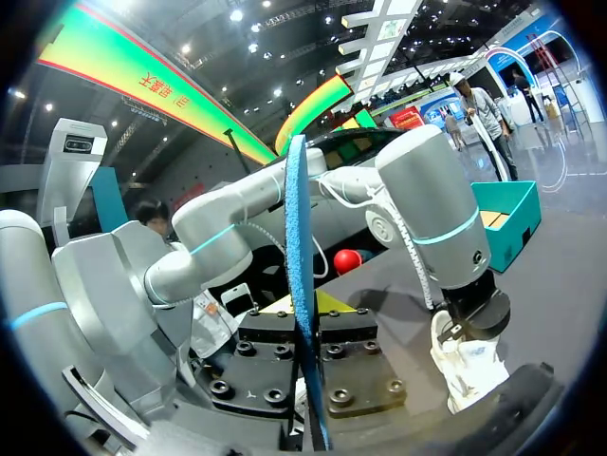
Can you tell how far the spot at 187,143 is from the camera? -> 5.58m.
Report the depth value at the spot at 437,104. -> 5.69m.
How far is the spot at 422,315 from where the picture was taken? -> 0.45m.
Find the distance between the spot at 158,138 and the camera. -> 4.47m.
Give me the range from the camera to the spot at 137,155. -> 4.30m.
